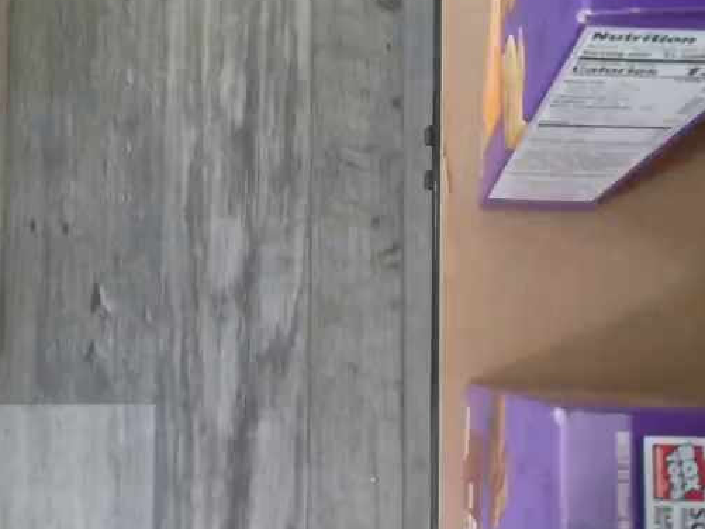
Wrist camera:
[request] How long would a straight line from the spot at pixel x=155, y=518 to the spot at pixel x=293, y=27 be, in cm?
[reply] I get 25.7 cm.
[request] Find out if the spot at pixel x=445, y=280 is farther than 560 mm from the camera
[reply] no
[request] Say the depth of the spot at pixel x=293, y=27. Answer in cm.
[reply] 44.5 cm, roughly.
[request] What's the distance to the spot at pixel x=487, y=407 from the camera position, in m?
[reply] It's about 0.259 m away.
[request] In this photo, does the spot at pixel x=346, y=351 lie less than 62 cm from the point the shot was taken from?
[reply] yes
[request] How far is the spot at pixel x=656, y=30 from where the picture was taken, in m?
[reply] The depth is 0.166 m.
